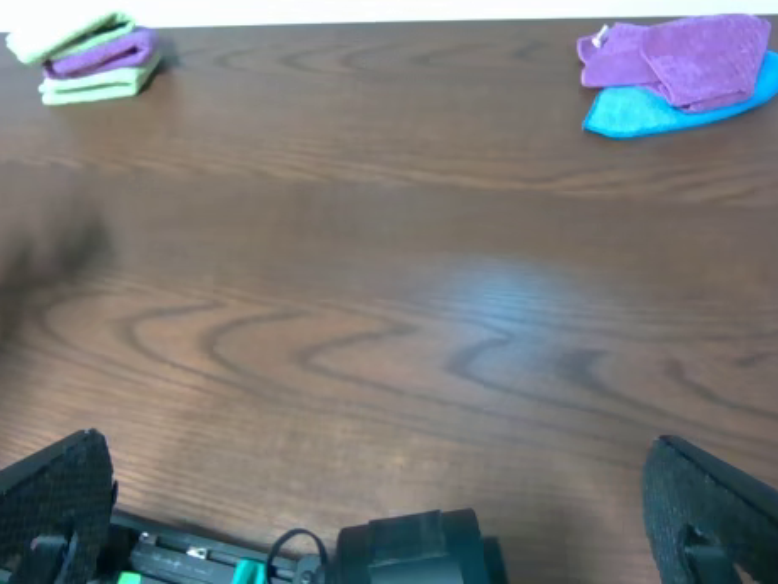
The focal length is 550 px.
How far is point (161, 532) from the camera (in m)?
0.412
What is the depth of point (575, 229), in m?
0.536
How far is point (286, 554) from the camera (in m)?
0.398
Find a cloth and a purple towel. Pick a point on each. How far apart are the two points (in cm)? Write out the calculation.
Cloth: at (117, 83), depth ≈ 79.8 cm
Purple towel: at (126, 51), depth ≈ 78.2 cm
Difference in the image plane ≈ 4.5 cm
Depth difference = 79.8 - 78.2 = 1.6 cm
Total distance = sqrt(difference in the image plane^2 + depth difference^2) = sqrt(4.5^2 + 1.6^2) = 4.8 cm
